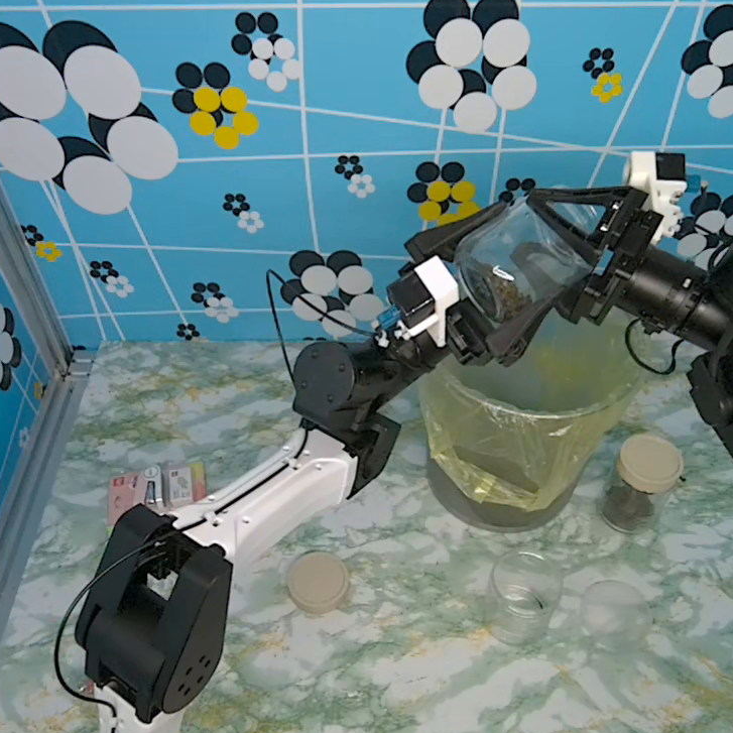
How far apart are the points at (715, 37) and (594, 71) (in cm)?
14.0
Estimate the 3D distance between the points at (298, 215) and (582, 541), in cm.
60.9
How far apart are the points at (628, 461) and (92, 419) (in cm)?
78.7
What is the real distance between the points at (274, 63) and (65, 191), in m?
0.354
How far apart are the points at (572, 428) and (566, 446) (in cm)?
2.5
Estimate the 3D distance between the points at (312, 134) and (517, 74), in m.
0.272
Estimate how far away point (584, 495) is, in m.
1.051
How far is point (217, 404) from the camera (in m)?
1.161
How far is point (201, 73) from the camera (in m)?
0.917
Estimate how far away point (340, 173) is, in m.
1.024
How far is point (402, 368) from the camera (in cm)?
64.8
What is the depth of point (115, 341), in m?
1.253
